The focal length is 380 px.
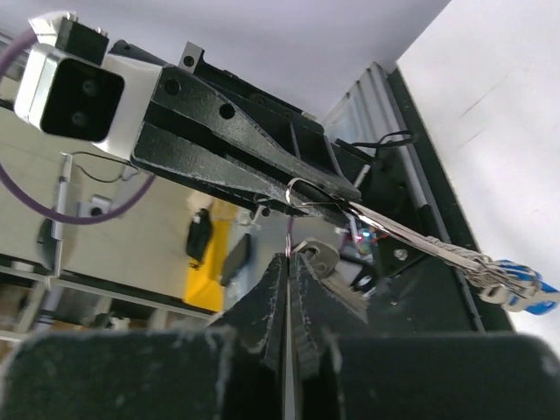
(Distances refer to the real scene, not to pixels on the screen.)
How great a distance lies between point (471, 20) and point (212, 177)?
0.47 m

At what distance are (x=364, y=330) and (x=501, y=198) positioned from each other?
0.35 meters

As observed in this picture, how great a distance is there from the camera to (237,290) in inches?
33.18

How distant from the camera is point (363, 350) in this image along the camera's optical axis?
0.03 m

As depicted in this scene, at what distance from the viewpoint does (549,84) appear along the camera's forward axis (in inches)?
14.01

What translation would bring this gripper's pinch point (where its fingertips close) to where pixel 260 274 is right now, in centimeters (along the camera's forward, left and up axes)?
(62.4, 4.4, -11.2)

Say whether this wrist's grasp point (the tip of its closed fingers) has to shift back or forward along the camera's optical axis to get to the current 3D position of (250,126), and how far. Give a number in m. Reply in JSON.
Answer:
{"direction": "forward", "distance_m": 0.043}

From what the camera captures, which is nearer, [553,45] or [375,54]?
[553,45]

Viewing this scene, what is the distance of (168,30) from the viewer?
0.64 meters

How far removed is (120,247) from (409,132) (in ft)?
8.16

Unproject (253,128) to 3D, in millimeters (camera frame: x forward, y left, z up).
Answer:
(192, 13, 41)

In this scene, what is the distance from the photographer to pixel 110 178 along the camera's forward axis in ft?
2.53

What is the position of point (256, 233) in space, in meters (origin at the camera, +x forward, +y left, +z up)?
(0.863, 0.052, -0.053)

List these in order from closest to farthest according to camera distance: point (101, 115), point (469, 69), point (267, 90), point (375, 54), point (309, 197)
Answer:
point (309, 197), point (101, 115), point (469, 69), point (375, 54), point (267, 90)

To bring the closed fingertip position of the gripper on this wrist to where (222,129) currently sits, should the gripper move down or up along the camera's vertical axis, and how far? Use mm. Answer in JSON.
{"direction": "up", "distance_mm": 61}

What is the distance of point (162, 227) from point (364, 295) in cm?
255.1

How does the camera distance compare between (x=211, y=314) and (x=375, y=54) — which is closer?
(x=375, y=54)

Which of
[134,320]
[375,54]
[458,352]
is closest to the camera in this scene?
[458,352]

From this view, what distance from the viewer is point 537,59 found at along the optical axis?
1.237 ft

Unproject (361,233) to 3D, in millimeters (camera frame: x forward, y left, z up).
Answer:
(523, -114, -32)

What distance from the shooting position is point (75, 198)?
2.168 feet

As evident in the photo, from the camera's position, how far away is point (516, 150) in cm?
36.3

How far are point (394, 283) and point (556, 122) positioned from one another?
9.11 inches

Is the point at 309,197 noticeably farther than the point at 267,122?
No

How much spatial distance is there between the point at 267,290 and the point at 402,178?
0.43 metres

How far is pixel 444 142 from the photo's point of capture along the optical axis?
45.3 cm

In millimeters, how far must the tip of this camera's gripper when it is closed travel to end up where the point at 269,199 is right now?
51
